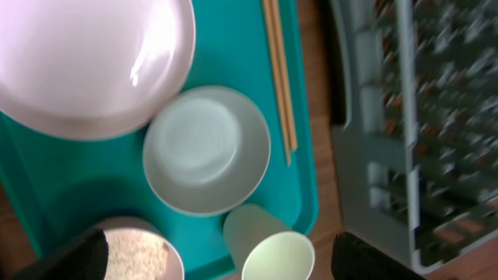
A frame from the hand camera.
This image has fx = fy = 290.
The horizontal and vertical correction to target the cup at [272, 254] is 5.2 cm to the right and 15.7 cm down.
According to the wrist camera, the rice sits relative to the claw's center line at 15.8 cm down.
Aligning the TCP with the rice requires a shift to the left.
To be level with the cup at [272, 254], the gripper must still advance 13.9 cm.
